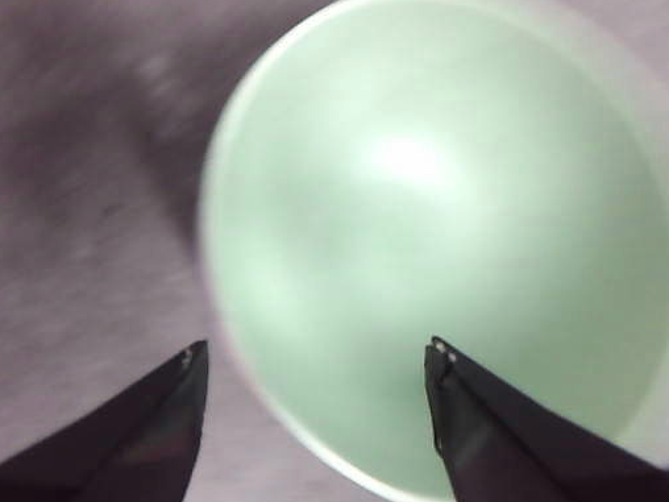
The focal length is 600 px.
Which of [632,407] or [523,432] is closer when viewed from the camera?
[523,432]

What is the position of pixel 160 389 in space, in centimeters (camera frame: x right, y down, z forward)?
(-3.1, 2.4, 10.5)

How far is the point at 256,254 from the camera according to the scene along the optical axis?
0.22 meters

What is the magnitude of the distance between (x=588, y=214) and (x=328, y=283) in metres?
0.10

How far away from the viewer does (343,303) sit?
9.75 inches

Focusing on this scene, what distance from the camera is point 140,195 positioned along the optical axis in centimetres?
26.2

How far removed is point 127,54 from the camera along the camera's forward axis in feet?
0.89

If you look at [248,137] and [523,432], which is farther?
[248,137]

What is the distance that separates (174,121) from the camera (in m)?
0.27

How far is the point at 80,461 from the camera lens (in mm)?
82

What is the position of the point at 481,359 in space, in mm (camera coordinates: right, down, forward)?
(59, 44, 246)

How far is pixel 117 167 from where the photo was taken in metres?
0.26

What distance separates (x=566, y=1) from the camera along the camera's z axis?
329 mm

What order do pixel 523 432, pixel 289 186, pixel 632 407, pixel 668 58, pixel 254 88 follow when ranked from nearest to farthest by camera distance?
pixel 523 432
pixel 254 88
pixel 632 407
pixel 289 186
pixel 668 58

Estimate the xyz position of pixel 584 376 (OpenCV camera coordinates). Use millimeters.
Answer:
(87, 44, 214)

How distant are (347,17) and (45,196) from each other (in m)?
0.15

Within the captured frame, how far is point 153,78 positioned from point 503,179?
6.38 inches

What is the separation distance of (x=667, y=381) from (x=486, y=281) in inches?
3.14

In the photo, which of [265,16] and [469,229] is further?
[265,16]

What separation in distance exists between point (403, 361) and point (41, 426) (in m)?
0.15

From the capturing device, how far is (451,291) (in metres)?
0.26

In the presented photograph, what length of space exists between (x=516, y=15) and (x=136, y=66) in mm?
168

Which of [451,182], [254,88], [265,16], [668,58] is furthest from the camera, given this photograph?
[668,58]
